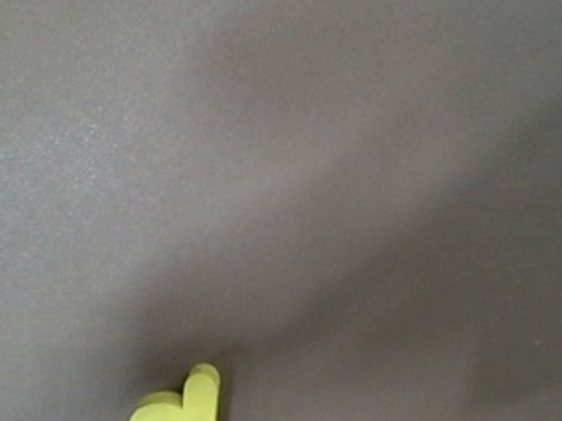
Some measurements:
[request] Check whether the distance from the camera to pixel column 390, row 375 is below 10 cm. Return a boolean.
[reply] false
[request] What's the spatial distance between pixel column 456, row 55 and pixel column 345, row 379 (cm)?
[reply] roughly 8.7 cm
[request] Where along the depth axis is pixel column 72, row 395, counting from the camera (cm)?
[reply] roughly 18.7 cm
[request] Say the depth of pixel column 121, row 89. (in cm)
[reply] roughly 17.1 cm
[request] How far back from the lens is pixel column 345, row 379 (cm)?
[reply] roughly 18.2 cm
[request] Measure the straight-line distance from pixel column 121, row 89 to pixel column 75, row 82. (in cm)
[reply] roughly 1.2 cm
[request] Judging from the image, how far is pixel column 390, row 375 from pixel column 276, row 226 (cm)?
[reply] roughly 5.0 cm
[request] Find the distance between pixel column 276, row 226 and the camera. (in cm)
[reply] roughly 17.6 cm
